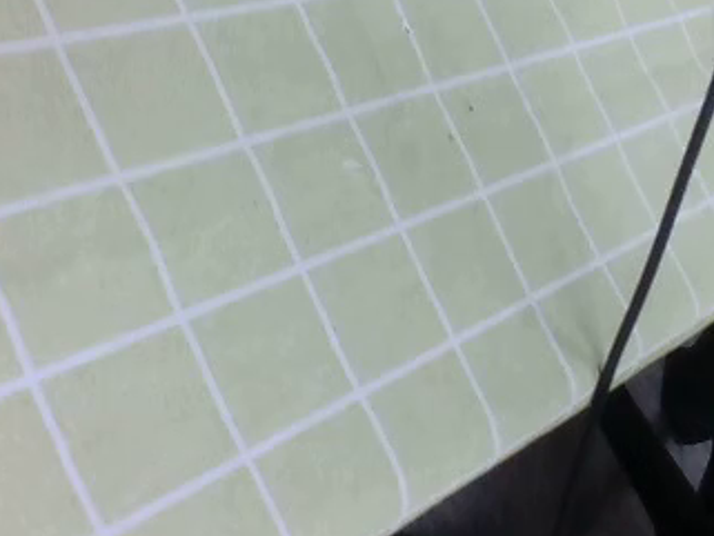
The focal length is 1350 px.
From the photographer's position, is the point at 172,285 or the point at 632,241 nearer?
the point at 172,285

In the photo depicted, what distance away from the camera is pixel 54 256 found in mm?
344

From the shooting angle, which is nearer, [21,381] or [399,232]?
[21,381]

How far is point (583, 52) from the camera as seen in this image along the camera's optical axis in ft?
1.857

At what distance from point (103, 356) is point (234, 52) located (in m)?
0.121

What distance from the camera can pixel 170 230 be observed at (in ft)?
1.227

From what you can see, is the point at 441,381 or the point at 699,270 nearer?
the point at 441,381

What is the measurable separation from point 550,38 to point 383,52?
0.354 feet

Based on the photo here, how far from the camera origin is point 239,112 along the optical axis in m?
0.411

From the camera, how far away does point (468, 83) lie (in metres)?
0.498

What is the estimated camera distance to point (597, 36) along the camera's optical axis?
579mm

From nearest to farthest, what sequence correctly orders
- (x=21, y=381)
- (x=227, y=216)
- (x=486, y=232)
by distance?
(x=21, y=381) < (x=227, y=216) < (x=486, y=232)

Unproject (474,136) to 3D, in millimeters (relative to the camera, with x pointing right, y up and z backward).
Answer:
(43, 48, -488)

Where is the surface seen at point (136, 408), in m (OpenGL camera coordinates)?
(-0.055, -0.035, -0.344)

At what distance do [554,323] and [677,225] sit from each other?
113 millimetres

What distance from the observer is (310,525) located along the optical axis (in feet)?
1.211

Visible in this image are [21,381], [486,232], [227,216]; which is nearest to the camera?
[21,381]

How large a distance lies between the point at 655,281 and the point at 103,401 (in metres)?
0.270

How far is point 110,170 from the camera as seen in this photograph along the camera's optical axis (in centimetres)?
36.7

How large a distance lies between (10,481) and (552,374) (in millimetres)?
215

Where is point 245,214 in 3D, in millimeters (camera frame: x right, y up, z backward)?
(-33, 16, -396)

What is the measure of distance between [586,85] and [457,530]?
2.664ft

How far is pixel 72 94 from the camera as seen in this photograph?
36.8 centimetres
